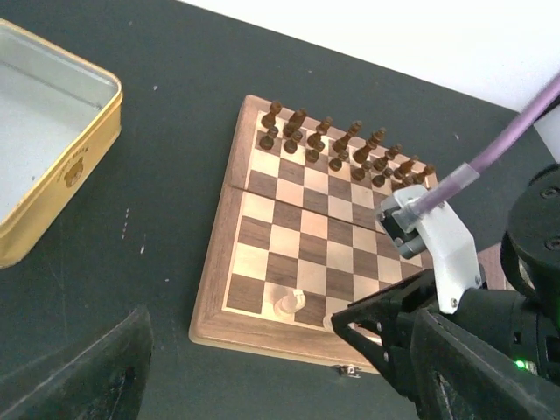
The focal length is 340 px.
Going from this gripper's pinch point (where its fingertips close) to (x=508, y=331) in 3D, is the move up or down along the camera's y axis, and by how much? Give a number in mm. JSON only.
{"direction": "down", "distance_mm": 26}

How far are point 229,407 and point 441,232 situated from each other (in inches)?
8.09

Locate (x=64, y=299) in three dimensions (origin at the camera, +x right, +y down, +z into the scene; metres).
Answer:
(-0.165, 0.066, 0.259)

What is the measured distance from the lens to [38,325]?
245mm

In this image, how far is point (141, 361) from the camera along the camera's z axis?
0.089 m

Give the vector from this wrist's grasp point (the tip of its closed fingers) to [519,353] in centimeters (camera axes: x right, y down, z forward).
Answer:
(11.4, 3.5, 6.9)

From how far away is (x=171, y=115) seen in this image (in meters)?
0.386

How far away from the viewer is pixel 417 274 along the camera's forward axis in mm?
250

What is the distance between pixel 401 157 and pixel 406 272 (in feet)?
0.583

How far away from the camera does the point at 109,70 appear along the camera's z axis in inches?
15.13

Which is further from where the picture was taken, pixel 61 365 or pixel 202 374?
pixel 202 374

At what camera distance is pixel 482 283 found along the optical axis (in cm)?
23.0

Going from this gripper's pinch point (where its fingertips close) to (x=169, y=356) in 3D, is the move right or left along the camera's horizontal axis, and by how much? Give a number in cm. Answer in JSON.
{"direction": "left", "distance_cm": 8.8}

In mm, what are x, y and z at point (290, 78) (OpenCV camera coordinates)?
(14, -199, 507)

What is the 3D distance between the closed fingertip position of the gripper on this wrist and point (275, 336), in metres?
0.201

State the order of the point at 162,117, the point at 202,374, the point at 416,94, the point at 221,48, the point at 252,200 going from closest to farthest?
the point at 202,374 → the point at 252,200 → the point at 162,117 → the point at 221,48 → the point at 416,94

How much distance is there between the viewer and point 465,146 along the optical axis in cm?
61.5

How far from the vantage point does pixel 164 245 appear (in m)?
0.310

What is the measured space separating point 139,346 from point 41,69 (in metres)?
0.343

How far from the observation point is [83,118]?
1.098ft

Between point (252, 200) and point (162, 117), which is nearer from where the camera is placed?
point (252, 200)

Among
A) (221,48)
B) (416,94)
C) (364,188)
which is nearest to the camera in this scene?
(364,188)

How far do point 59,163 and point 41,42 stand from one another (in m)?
0.127

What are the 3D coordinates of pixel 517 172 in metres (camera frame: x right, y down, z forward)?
(0.448, -0.075, 0.645)

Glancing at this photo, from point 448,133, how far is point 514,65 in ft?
0.896

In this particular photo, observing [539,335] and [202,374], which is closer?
[539,335]

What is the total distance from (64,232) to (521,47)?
0.842 m
